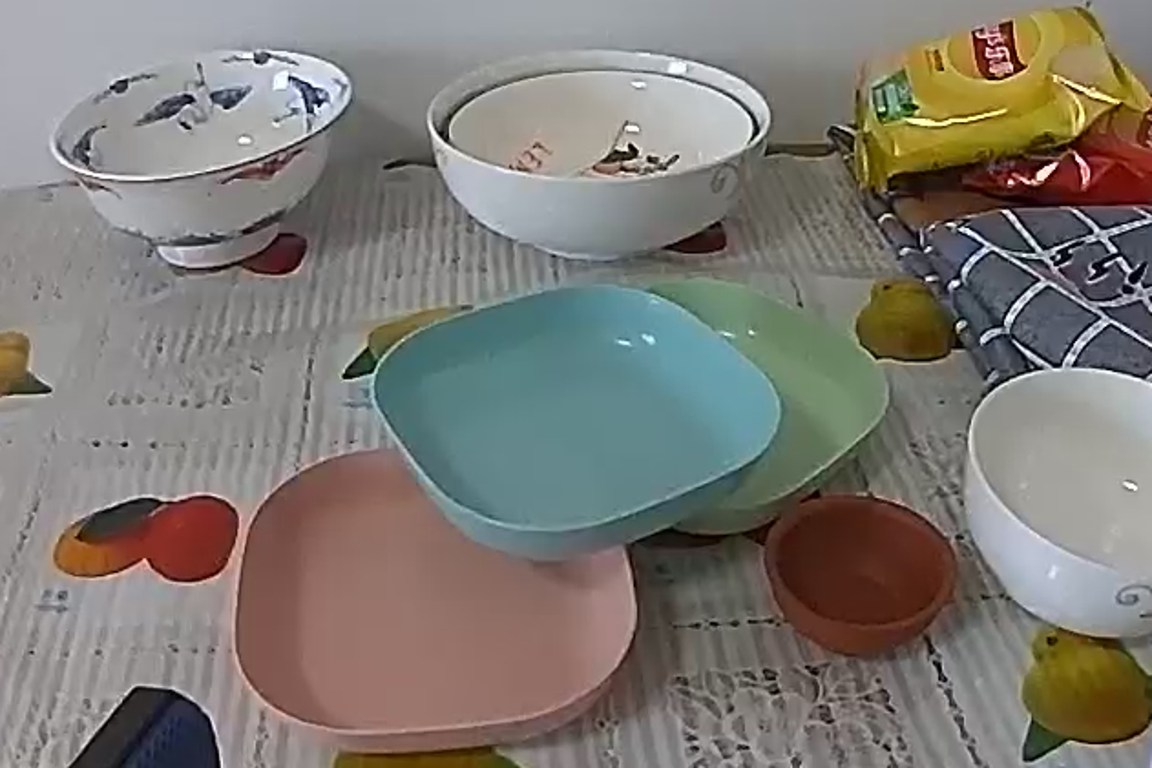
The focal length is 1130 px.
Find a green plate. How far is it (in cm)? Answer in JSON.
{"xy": [835, 391], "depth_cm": 51.3}
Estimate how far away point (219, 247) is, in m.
0.597
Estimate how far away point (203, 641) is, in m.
0.391
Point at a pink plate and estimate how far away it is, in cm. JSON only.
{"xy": [378, 630], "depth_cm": 39.9}
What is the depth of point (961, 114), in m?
0.655
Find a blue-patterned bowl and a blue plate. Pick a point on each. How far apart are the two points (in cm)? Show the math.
Blue-patterned bowl: at (196, 119), depth ~ 65.8 cm
Blue plate: at (561, 424), depth ~ 45.5 cm
Offset across the image ~ 32.3 cm
Depth offset = 65.8 - 45.5 = 20.3 cm
Total distance = sqrt(offset across the image**2 + depth offset**2) = sqrt(32.3**2 + 20.3**2) = 38.1 cm
